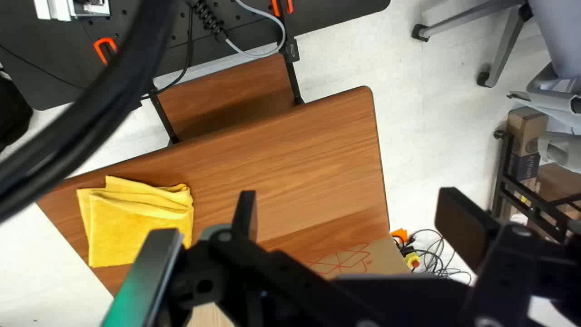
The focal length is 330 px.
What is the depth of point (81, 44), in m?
0.489
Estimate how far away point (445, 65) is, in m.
1.373
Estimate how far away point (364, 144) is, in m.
0.596
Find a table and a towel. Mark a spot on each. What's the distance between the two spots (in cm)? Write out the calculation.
Table: pixel (313, 159), depth ~ 59.0 cm
Towel: pixel (145, 218), depth ~ 55.9 cm
Offset in the image plane ~ 30.1 cm
Depth offset = 59.0 - 55.9 = 3.1 cm
Total distance = sqrt(offset in the image plane**2 + depth offset**2) = sqrt(30.1**2 + 3.1**2) = 30.3 cm
